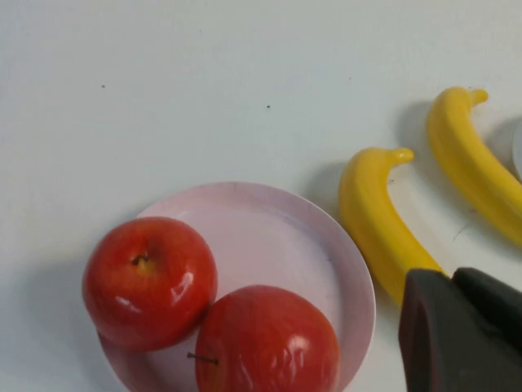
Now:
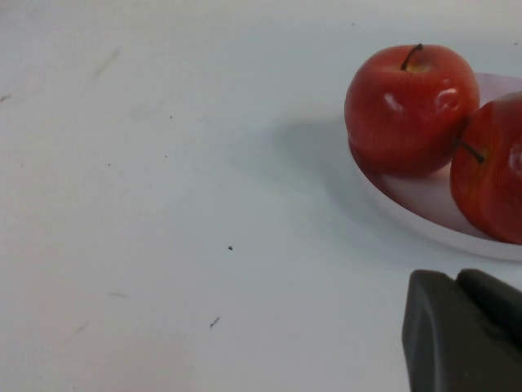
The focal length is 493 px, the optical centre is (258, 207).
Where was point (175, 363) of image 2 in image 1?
out of view
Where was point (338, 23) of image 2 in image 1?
[90, 82]
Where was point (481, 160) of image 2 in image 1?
[216, 362]
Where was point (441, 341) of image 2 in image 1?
on the gripper
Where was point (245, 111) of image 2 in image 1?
out of view
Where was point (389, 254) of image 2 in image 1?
out of view
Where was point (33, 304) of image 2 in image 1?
out of view
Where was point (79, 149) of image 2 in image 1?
out of view
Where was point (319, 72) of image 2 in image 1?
[71, 170]
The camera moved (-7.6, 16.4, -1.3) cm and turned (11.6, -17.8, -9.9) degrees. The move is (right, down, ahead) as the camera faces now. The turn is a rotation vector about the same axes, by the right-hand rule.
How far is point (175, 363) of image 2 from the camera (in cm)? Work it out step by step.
In image 1: out of view, so can't triangulate
Estimated depth ≈ 24.0 cm
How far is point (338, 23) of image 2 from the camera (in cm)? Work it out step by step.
In image 1: (90, 82)
Lens distortion: small
With the camera's turn undone = (90, 82) rotated by (-11.6, 17.8, 9.9) degrees = (265, 176)
Disparity in y = 176 - 23 = 153 px
Pixels from centre = 176 - 207 = -31 px
Depth = (focal length × move down - pixels from centre × move ahead) / disparity = (493 × 16.4 - (-31) × (-1.3)) / 153 = (8085.2 - 40.3) / 153 = 8044.9 / 153 = 52.6 cm
